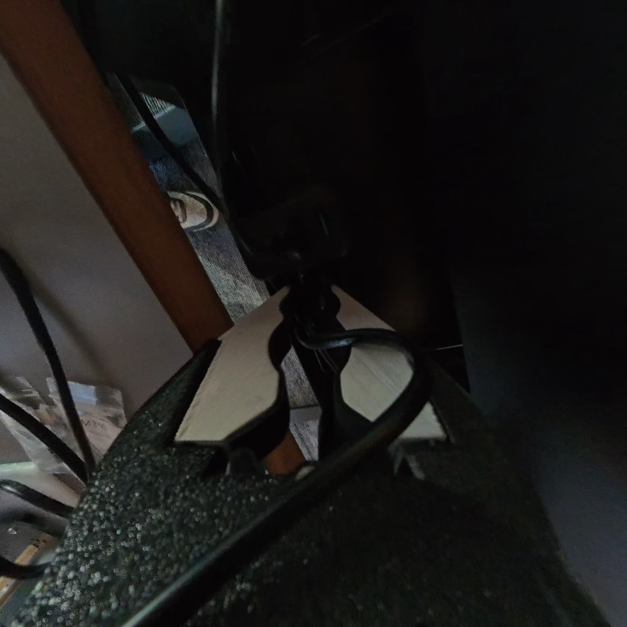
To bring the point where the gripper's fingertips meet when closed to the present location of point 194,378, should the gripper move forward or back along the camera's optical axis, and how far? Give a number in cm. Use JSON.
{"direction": "back", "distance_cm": 7.4}

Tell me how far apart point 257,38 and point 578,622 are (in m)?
0.17

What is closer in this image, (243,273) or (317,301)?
(317,301)

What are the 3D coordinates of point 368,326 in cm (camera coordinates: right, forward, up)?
(2.1, 10.1, -0.5)

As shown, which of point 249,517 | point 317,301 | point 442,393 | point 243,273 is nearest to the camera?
point 249,517

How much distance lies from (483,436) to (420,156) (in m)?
0.11

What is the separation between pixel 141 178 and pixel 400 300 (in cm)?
12.9

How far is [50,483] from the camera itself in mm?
163

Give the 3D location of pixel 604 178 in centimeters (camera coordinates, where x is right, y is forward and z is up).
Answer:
(5.6, 5.1, 2.6)

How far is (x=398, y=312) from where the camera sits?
0.491 ft

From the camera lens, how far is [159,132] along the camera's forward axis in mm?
176

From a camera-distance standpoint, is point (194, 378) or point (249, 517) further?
point (194, 378)

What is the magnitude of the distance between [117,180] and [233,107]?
0.07 m

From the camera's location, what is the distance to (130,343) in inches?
4.06

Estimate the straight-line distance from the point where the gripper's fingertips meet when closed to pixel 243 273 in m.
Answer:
0.78

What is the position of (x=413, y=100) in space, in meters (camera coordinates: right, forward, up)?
(0.040, 0.104, 0.084)

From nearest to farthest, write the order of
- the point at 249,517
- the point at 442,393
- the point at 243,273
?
the point at 249,517 < the point at 442,393 < the point at 243,273

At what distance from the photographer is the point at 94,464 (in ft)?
0.44

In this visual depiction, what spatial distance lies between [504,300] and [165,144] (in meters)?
0.21

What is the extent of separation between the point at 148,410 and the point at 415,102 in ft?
0.47

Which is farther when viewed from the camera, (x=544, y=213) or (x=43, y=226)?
(x=43, y=226)

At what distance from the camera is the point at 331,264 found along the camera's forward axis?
14.3 centimetres

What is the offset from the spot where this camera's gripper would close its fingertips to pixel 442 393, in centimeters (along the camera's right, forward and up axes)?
(3.7, -7.8, -3.8)

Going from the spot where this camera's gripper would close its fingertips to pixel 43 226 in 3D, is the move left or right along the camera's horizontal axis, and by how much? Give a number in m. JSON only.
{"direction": "left", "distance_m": 0.087}

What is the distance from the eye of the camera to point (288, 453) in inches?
5.30

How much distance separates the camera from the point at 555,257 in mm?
64

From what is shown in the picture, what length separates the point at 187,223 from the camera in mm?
771
